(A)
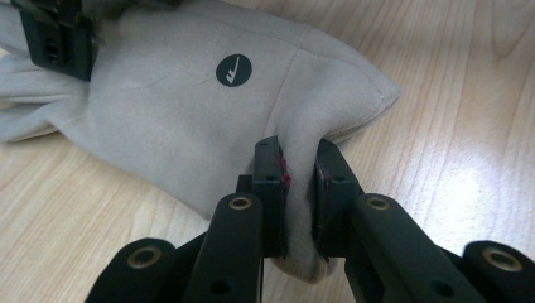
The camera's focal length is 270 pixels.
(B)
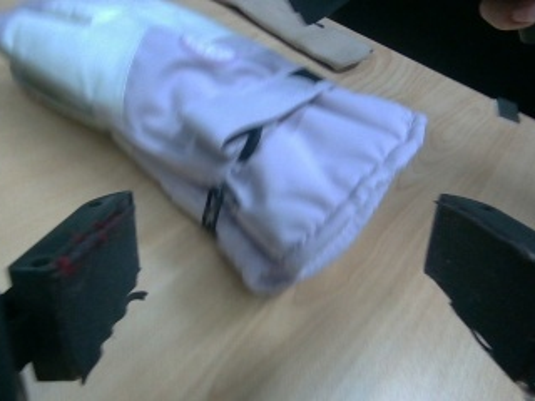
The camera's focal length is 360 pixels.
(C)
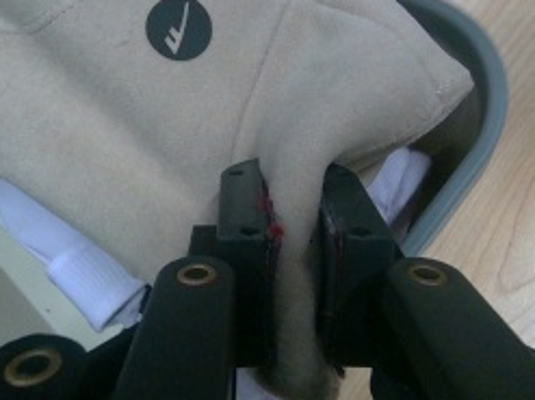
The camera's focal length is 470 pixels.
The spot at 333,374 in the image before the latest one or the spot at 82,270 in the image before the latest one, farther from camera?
Farther: the spot at 333,374 in the image before the latest one
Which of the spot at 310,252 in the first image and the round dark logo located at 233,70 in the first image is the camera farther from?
It would be the round dark logo located at 233,70 in the first image.
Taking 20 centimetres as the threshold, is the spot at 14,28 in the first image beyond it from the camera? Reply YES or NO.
NO
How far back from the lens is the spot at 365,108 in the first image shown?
I'd estimate 10.4 centimetres.
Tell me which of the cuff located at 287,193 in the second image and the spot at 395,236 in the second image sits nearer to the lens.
Going with the cuff located at 287,193 in the second image.
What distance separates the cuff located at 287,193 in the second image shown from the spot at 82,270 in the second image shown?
9.4 centimetres
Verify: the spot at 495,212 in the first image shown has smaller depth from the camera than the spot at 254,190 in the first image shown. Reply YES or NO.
NO
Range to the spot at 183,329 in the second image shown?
Approximately 15.8 centimetres.
